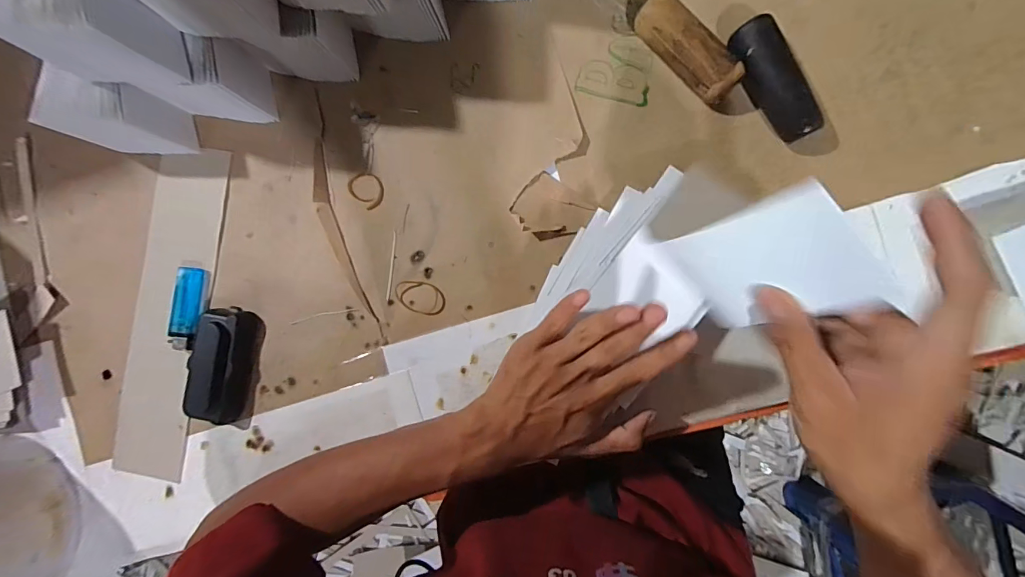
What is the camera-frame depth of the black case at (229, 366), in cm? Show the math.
Opposite edges: (234, 306), (217, 425)
True size across the view: about 11.5 cm
Size in pixels = sqrt((234 - 217)^2 + (425 - 306)^2) = 120 px
Focal length: about 440 px
Distance = focal length * true size / size in pixels = 440 * 11.5 / 120 = 42.2 cm
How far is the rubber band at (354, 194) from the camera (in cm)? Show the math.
Opposite edges: (347, 190), (384, 190)
True size across the view: about 3.6 cm
Size in pixels = 384 - 347 = 37 px
Distance = focal length * true size / size in pixels = 440 * 3.6 / 37 = 42.8 cm
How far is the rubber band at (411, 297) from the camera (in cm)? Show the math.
Opposite edges: (396, 292), (446, 302)
True size across the view: about 4.9 cm
Size in pixels = sqrt((446 - 396)^2 + (302 - 292)^2) = 51 px
Distance = focal length * true size / size in pixels = 440 * 4.9 / 51 = 42.3 cm
